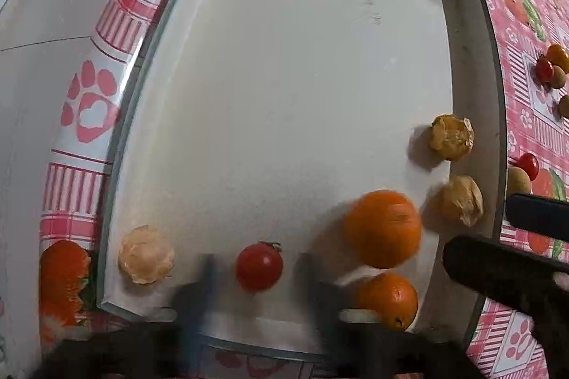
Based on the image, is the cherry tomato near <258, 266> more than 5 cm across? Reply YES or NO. NO
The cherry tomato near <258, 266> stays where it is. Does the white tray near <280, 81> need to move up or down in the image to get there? down
